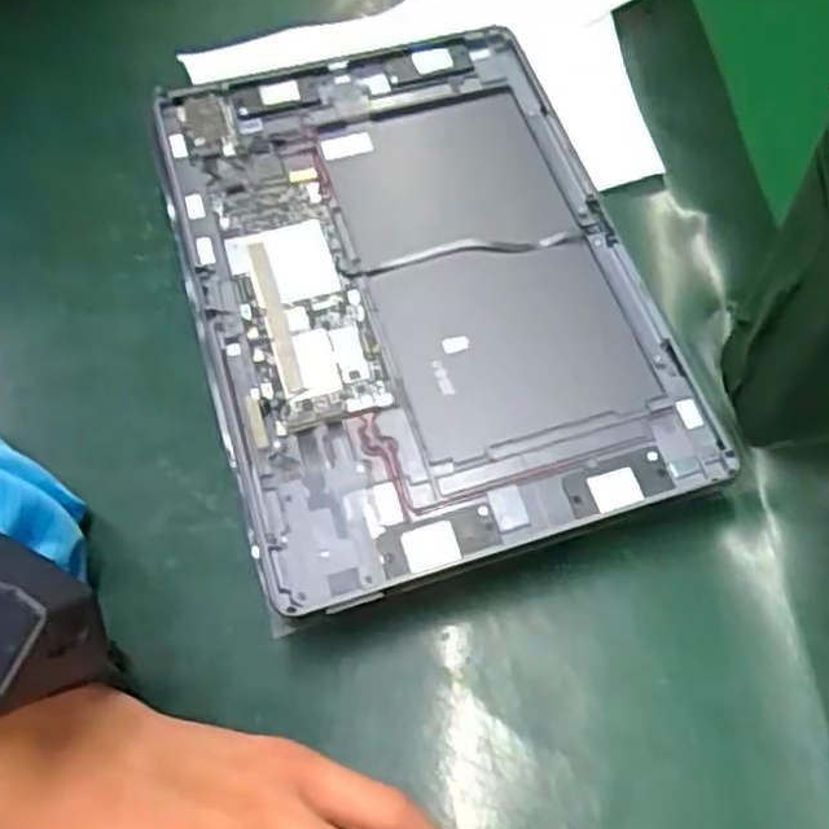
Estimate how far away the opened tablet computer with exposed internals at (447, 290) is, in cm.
33.0
